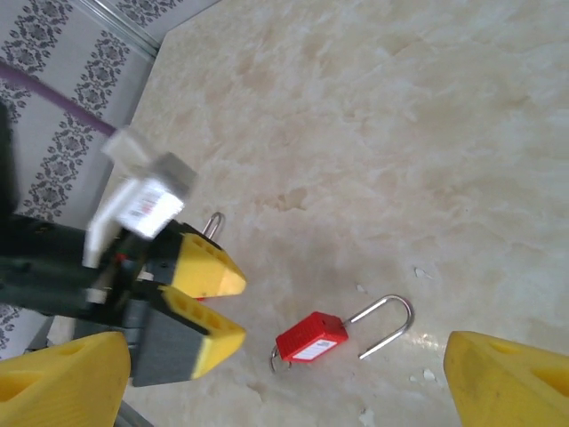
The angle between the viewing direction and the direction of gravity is 44 deg.
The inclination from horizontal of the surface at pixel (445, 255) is 0 deg.
